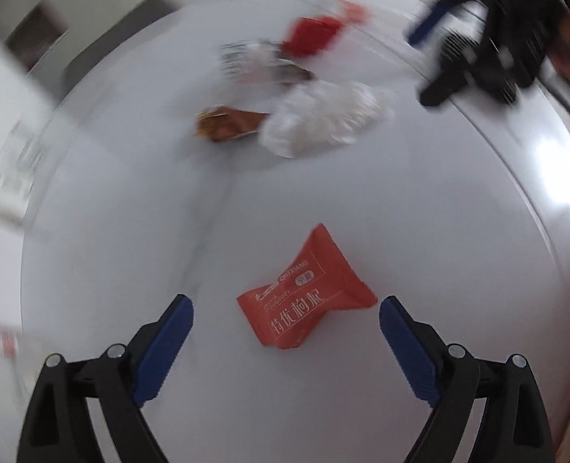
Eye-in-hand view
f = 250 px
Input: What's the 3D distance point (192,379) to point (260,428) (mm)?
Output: Roughly 60 millimetres
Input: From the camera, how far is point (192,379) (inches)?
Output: Roughly 5.9 inches
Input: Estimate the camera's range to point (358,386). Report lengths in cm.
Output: Roughly 13.0 centimetres
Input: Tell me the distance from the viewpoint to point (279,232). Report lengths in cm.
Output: Roughly 17.4 centimetres
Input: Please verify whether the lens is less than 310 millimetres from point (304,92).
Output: Yes
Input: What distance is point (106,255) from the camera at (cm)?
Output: Roughly 20.5 centimetres
